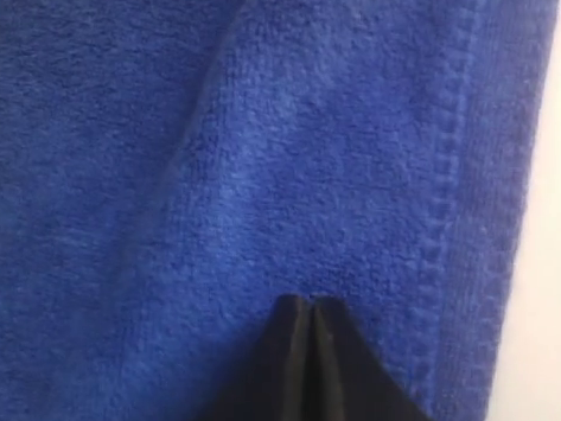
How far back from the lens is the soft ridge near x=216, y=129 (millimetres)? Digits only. 115
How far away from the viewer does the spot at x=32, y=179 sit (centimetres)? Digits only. 12.9
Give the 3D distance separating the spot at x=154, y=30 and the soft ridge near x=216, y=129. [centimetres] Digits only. 3.3
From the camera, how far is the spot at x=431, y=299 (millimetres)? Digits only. 113
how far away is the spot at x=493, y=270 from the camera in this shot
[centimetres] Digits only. 11.4
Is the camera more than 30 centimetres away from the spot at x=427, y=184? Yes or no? no
